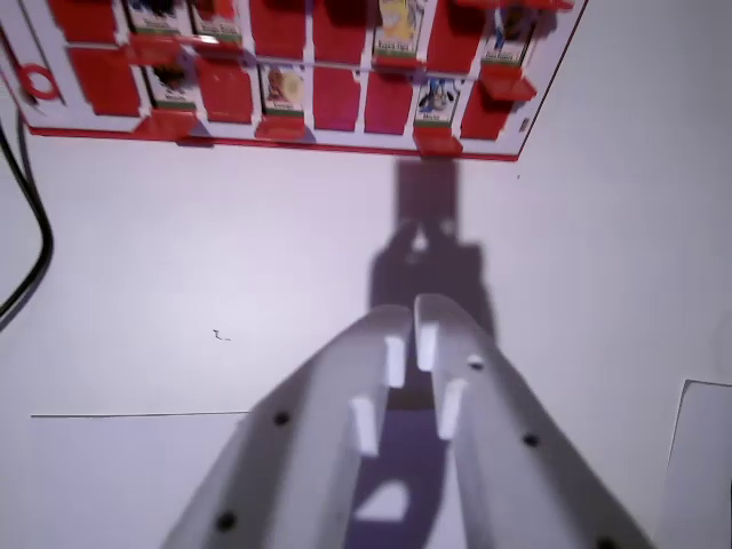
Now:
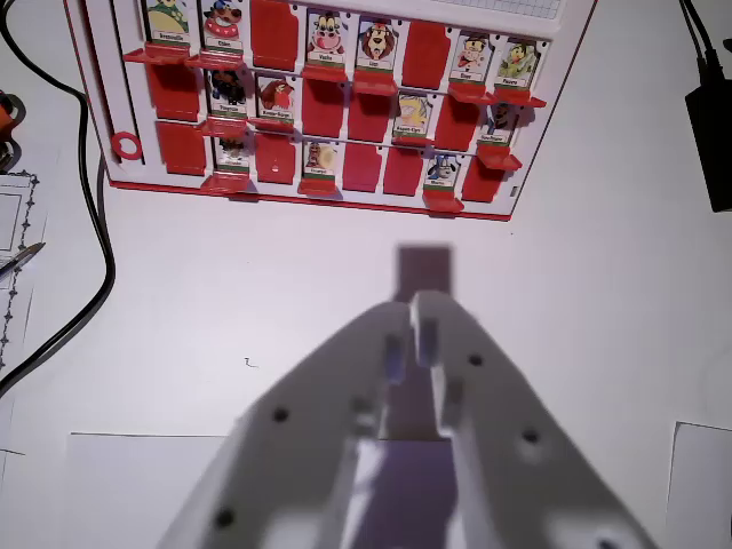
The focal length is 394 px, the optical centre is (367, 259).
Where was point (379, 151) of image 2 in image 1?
[356, 77]
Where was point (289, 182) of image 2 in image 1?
[247, 121]
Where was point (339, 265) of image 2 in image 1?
[315, 221]
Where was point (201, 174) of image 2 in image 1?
[137, 114]
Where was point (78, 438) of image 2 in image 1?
[39, 421]
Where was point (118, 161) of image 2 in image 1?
[33, 103]
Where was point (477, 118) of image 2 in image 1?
[482, 28]
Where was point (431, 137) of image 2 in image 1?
[423, 57]
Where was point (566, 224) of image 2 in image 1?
[584, 162]
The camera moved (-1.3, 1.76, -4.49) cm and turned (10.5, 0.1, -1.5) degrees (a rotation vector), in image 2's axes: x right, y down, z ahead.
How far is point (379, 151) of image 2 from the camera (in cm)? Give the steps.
In image 1: (356, 77)
Lens distortion: small
Without the rotation = (356, 77) rotated by (-10.5, -0.1, 1.5) degrees = (360, 158)
Disparity in x = 360 − 379 = -19 px
Pixels from centre = 360 − 367 = -7 px
Depth = (focal length × move right − pixels from centre × move ahead) / disparity = (394 × (-1.3) − (-7) × (-4.49)) / (-19) = (-512.2 − 31.43) / (-19) = -543.63 / (-19) = 28.6 cm
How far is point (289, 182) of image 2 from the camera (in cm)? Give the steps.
In image 1: (247, 121)
Lens distortion: small
Without the rotation = (247, 121) rotated by (-10.5, -0.1, 1.5) degrees = (254, 195)
Disparity in x = 254 − 289 = -35 px
Pixels from centre = 254 − 367 = -113 px
Depth = (focal length × move right − pixels from centre × move ahead) / disparity = (394 × (-1.3) − (-113) × (-4.49)) / (-35) = (-512.2 − 507.37) / (-35) = -1019.57 / (-35) = 29.1 cm
